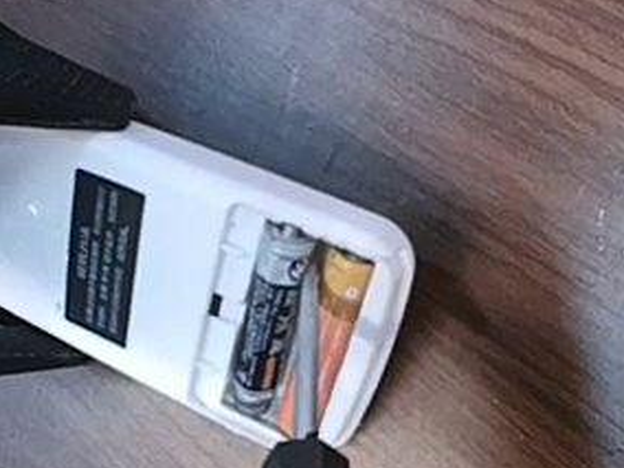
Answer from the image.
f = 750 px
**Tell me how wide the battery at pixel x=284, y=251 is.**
roughly 1.0 cm

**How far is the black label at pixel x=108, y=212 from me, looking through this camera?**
The black label at pixel x=108, y=212 sits about 14.5 cm away.

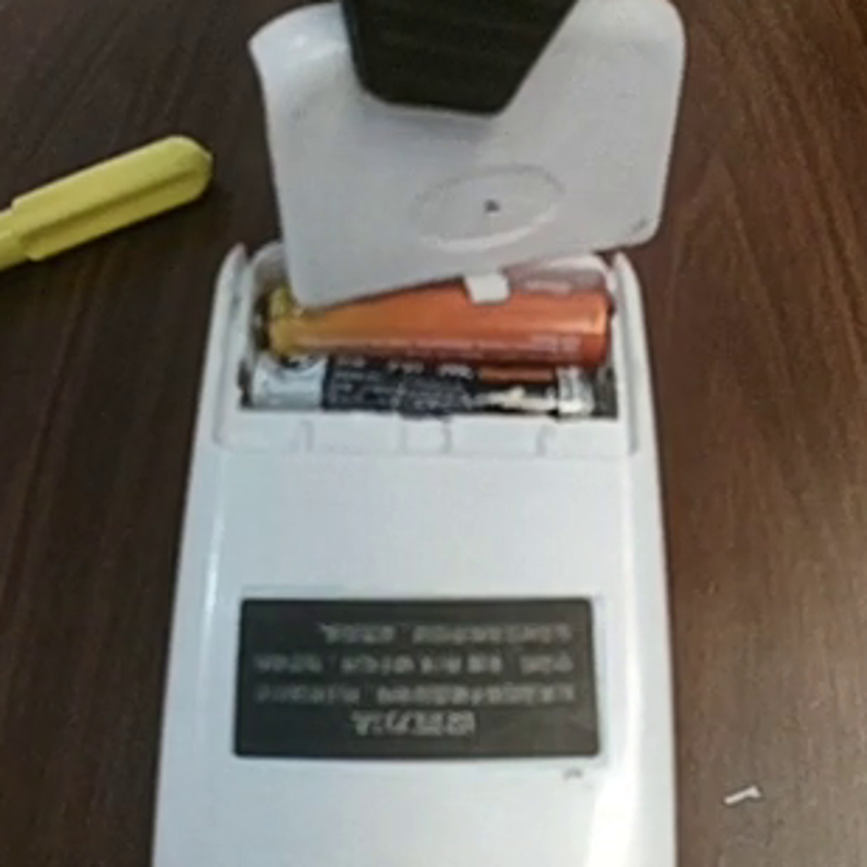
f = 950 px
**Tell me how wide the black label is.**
roughly 1.6 cm

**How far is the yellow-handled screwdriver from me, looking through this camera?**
The yellow-handled screwdriver sits about 24.1 cm away.

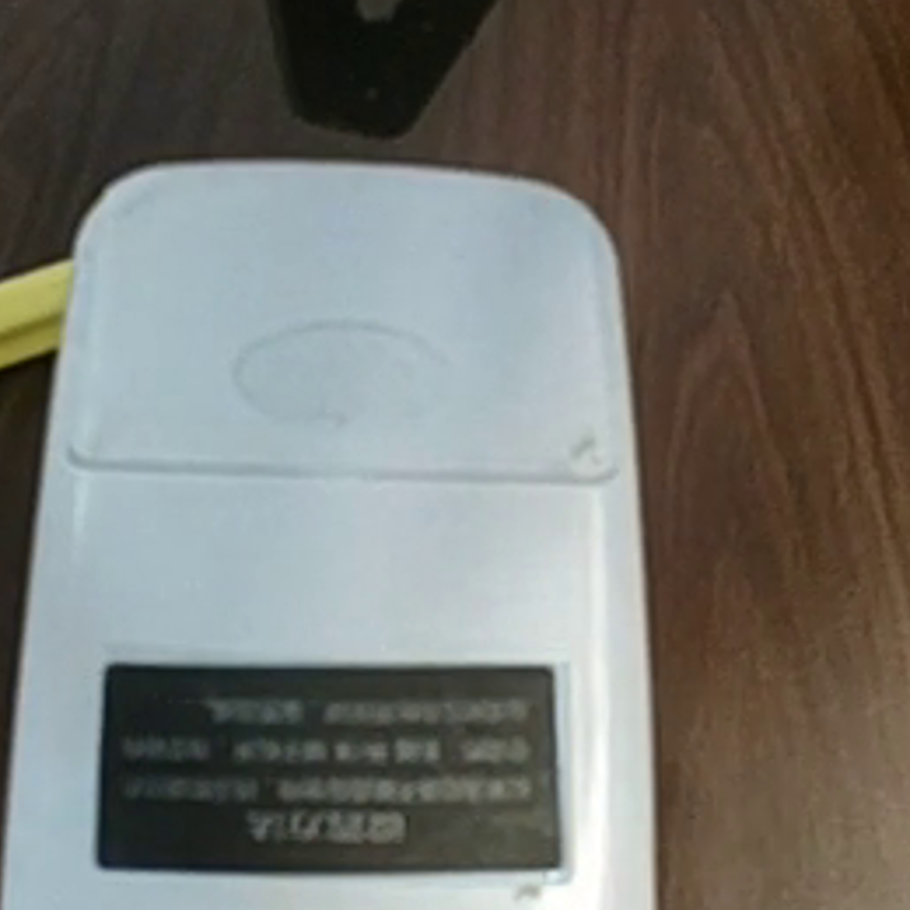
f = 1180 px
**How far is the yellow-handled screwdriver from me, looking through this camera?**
The yellow-handled screwdriver sits about 26.1 cm away.

